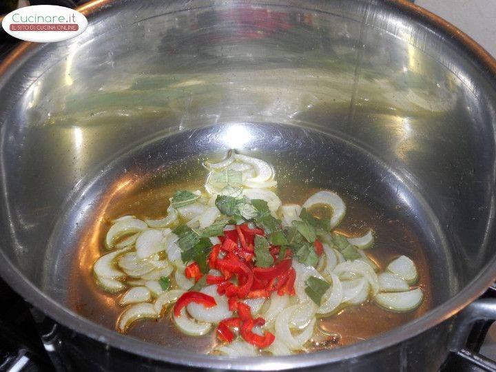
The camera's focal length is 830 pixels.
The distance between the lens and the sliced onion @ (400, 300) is 45 cm.
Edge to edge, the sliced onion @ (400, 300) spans 1 cm.
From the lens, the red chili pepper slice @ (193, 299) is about 44 cm away.
